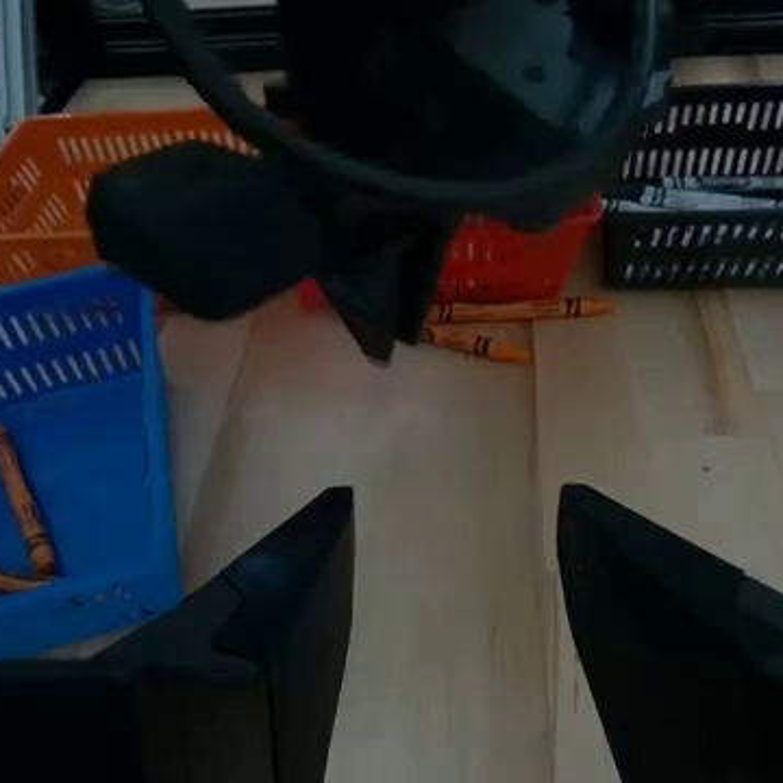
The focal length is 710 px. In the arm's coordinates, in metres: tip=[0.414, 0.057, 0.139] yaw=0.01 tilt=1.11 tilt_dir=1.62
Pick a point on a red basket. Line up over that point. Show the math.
Red basket: pixel (505, 257)
Going straight down, the gripper lands at: (460, 776)
Gap right in the picture: about 0.033 m
Gap up in the picture: about 0.202 m
Picture right, in the arm's axes = (cos(yaw), sin(yaw)) = (cos(0.01), sin(0.01)) = (1.000, 0.010)
Picture up, in the arm's axes = (-sin(yaw), cos(yaw)) = (-0.010, 1.000)
Move = gap right * picture right + gap up * picture up = 0.033 * (1.000, 0.010) + 0.202 * (-0.010, 1.000) = (0.031, 0.202) m
Target = tip + move = (0.414, 0.057) + (0.031, 0.202) = (0.445, 0.259) m
Distance to move = sqrt(0.031^2 + 0.202^2) = 0.204 m
Lined up to begin with (within 0.02 m)? 0.204 >= 0.02, so no
